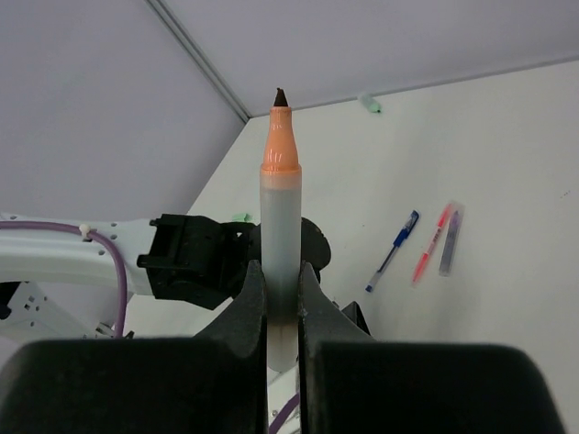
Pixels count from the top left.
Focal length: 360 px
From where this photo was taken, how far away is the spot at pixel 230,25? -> 88.2 centimetres.
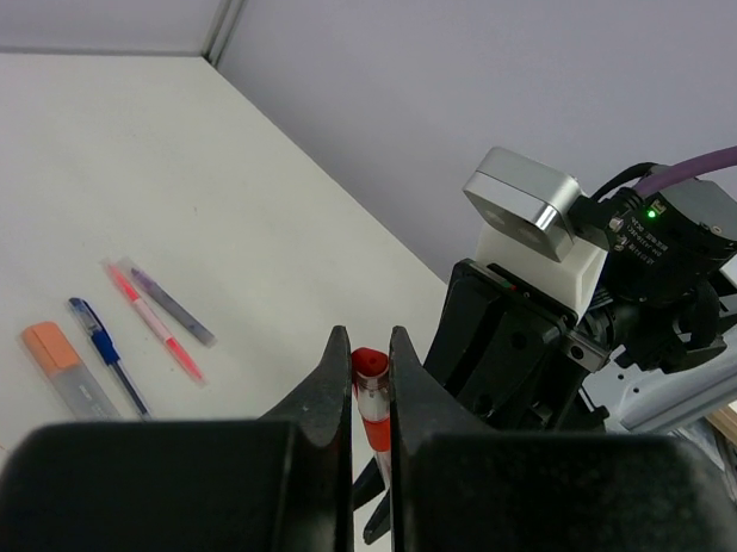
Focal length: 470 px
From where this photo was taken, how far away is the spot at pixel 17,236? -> 40.8 centimetres.
